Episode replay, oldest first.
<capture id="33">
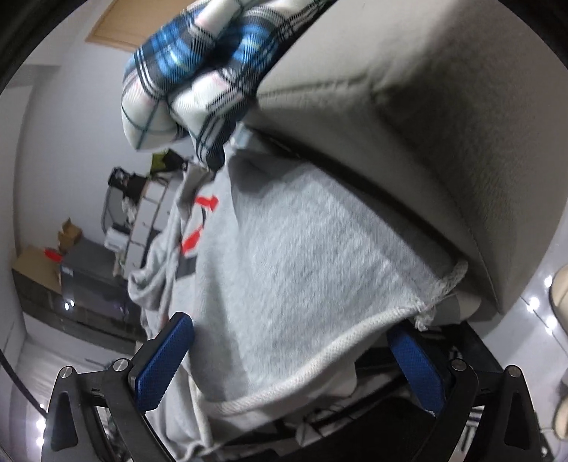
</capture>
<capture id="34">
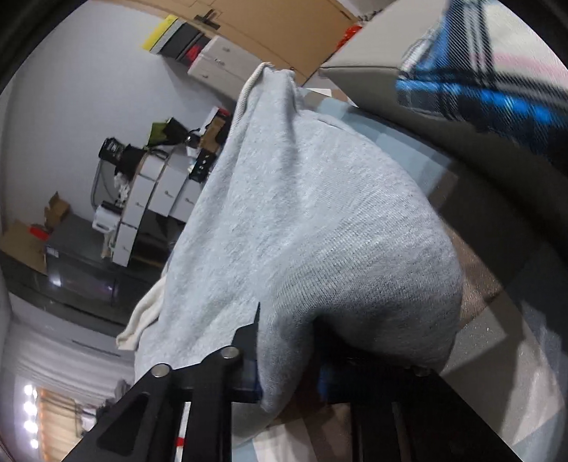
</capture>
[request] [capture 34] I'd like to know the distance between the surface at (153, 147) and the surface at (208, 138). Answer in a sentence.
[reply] The distance separating the surface at (153, 147) and the surface at (208, 138) is roughly 47.3 cm.
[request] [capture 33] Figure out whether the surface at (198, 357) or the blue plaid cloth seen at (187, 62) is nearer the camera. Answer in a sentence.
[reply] Comparing how far the blue plaid cloth seen at (187, 62) and the surface at (198, 357) are from the camera, the nearer is the blue plaid cloth seen at (187, 62).
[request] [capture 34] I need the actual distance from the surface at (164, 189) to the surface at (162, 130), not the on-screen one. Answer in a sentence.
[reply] As the crow flies, the surface at (164, 189) to the surface at (162, 130) is 38.9 cm.
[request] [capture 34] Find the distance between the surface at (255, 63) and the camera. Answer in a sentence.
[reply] The distance from the camera to the surface at (255, 63) is 101.3 cm.
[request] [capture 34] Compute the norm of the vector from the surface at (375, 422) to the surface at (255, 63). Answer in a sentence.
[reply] distance from the surface at (375, 422) to the surface at (255, 63) is roughly 137.5 cm
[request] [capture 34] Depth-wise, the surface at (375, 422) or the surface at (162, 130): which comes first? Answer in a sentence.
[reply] Checking the surface at (375, 422) against the surface at (162, 130), the one with less depth is the surface at (375, 422).
